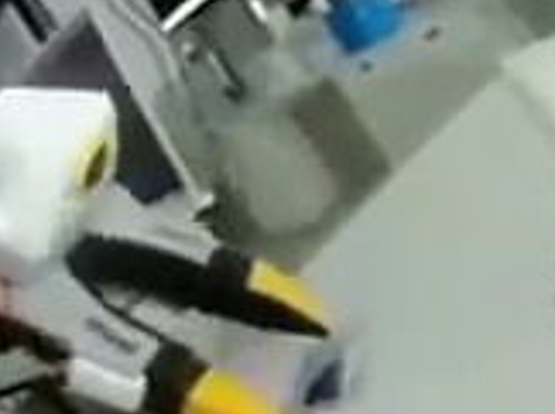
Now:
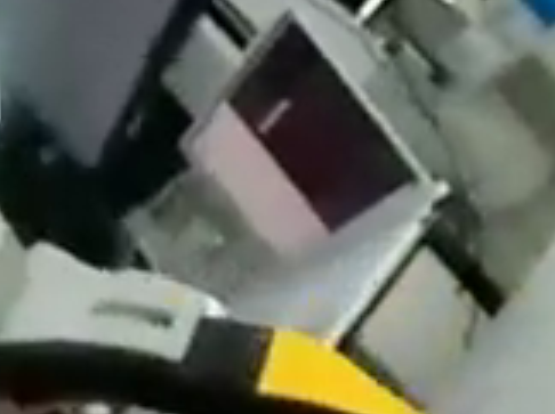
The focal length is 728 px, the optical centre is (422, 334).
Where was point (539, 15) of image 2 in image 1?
[342, 41]
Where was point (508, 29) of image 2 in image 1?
[311, 52]
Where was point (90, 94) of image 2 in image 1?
out of view
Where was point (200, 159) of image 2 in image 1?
out of view
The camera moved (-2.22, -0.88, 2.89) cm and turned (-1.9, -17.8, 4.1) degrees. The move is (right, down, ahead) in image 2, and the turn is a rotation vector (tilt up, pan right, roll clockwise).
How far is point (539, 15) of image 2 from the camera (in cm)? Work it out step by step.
Same point in image 1: (342, 41)
Lens distortion: too large to triangulate
Depth by eye ~ 299.3 cm
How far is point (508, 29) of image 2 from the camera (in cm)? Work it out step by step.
Same point in image 1: (311, 52)
Lens distortion: too large to triangulate
Depth by eye ~ 320.4 cm
